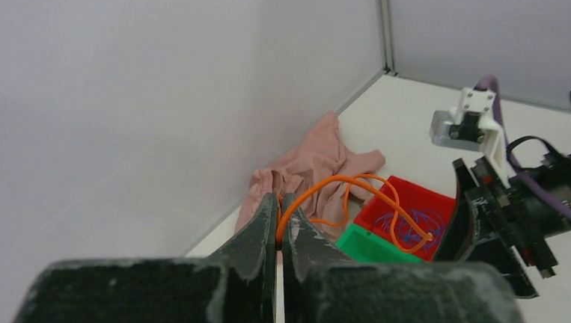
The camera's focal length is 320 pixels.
Operator: Which one's further back, the point at (16,103) or the point at (183,127)?
Robot: The point at (183,127)
Operator: Looking at this photo, what's the depth of the point at (66,305)?
Robot: 3.1 cm
Operator: Which is the closer of the two, the point at (379,223) or the point at (561,78)?
Robot: The point at (379,223)
Operator: depth of the point at (0,174)
Robot: 44.4 cm
Operator: The point at (394,96) — depth?
Robot: 85.8 cm
